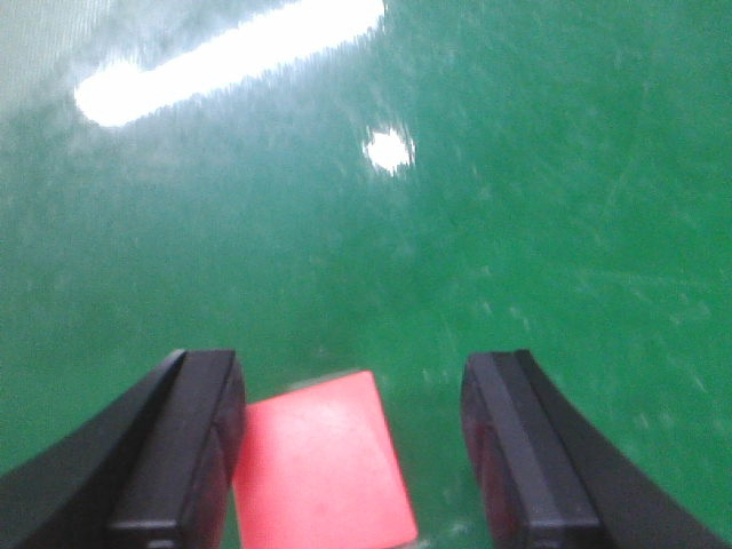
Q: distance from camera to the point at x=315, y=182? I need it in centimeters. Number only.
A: 17.2
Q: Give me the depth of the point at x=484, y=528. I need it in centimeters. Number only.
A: 15.5
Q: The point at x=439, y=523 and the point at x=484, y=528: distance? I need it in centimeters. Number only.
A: 1.2
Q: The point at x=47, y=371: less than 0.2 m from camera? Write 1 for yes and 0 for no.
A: 1
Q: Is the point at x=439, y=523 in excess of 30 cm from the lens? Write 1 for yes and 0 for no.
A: 0
